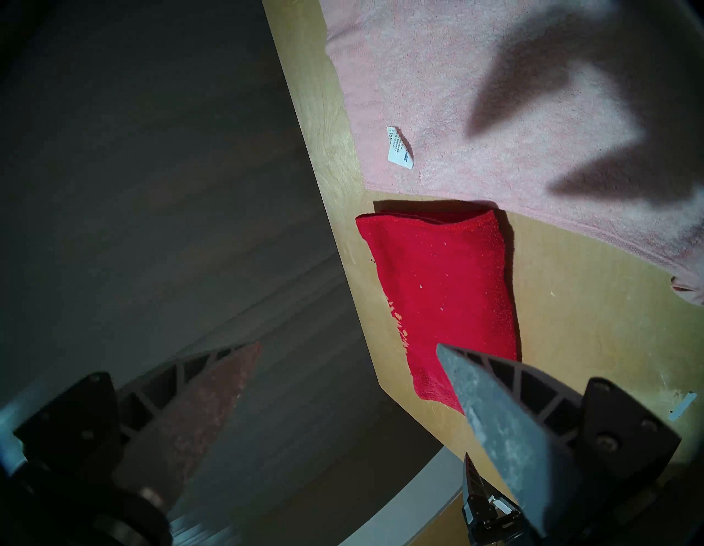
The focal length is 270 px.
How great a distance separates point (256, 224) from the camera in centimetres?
94.2

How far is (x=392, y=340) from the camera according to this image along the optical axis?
0.523 m

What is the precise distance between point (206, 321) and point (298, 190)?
0.592 meters

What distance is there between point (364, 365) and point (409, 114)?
62.91 inches

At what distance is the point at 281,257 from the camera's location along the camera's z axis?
1.045 metres

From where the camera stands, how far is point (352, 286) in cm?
53.5

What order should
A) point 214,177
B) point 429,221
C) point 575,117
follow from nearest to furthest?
point 575,117 → point 429,221 → point 214,177

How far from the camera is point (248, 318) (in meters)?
1.054

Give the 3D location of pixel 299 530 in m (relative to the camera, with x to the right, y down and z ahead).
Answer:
(-0.357, 1.888, 1.622)

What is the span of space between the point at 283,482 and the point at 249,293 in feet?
4.850

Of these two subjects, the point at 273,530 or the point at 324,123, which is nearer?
the point at 324,123

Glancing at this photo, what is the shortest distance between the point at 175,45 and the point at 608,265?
38.13 inches

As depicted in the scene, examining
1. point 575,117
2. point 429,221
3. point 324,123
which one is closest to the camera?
point 575,117

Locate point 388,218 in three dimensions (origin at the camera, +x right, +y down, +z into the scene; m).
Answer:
(0.043, -0.055, 0.277)

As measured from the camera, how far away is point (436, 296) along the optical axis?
300mm

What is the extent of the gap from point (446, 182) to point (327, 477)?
2.345 meters

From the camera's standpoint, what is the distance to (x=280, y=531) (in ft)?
5.330

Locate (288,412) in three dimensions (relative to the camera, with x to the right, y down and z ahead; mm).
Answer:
(-322, 769, 1399)

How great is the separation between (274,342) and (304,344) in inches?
6.62

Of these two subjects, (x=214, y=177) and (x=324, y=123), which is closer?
(x=324, y=123)

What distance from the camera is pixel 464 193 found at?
21.8 cm

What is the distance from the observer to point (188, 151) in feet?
2.372
